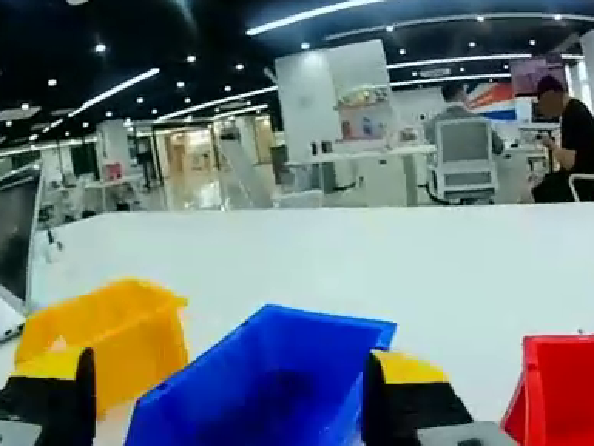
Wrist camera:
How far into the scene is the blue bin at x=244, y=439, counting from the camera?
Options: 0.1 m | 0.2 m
0.2 m
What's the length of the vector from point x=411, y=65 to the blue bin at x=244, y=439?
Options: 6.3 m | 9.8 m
6.3 m
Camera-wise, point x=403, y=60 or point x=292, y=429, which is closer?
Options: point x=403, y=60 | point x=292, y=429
point x=292, y=429
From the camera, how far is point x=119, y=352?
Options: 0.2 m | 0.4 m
0.2 m
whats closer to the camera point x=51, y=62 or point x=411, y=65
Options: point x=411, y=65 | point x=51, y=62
point x=51, y=62
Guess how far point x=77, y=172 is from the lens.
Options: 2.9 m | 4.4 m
4.4 m
